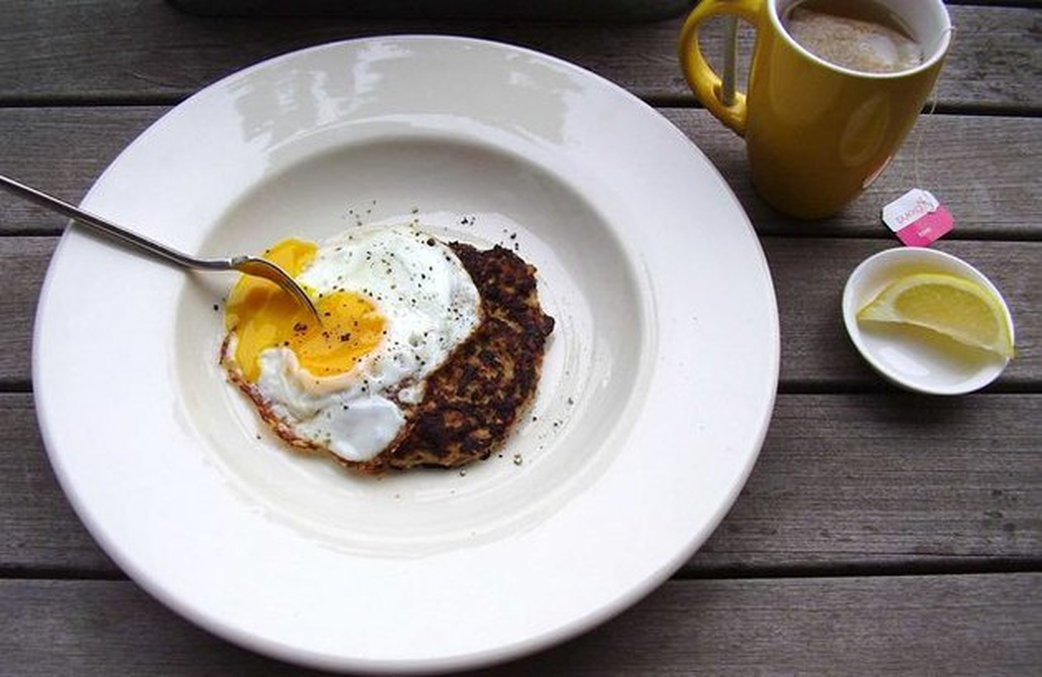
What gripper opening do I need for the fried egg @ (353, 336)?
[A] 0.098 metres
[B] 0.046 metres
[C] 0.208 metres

[A] 0.098 metres

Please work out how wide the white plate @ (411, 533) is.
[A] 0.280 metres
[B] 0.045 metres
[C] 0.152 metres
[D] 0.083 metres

[A] 0.280 metres

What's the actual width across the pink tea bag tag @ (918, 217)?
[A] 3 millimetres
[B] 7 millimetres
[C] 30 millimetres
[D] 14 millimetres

[C] 30 millimetres

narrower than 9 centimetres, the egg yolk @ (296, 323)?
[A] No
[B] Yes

[B] Yes

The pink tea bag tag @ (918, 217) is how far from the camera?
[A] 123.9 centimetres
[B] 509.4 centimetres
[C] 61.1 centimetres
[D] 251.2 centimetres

[C] 61.1 centimetres

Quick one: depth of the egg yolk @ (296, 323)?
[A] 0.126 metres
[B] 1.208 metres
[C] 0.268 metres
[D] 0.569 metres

[D] 0.569 metres

